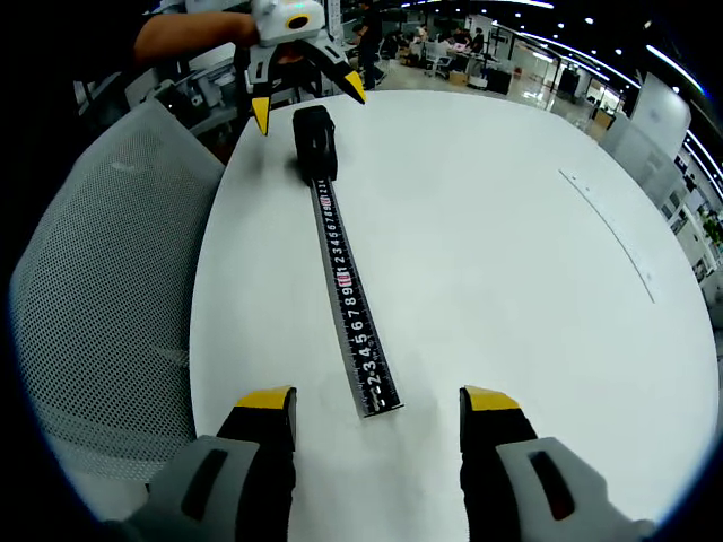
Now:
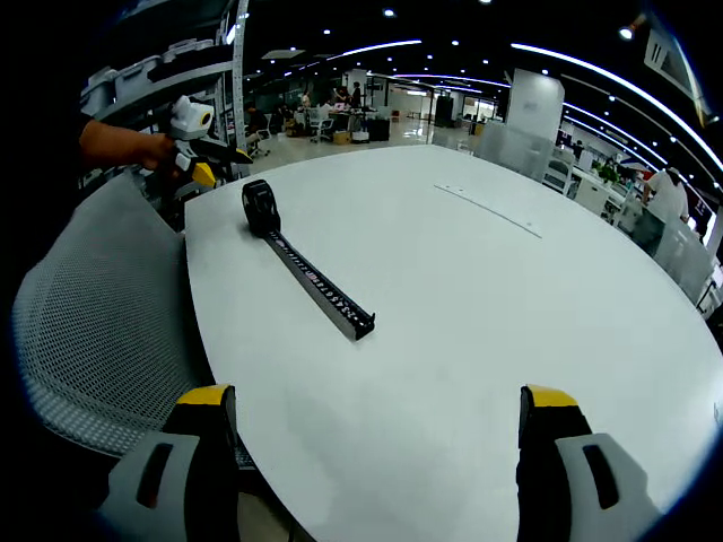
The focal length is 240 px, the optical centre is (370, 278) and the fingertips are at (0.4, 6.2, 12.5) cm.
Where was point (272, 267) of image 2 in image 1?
[307, 226]
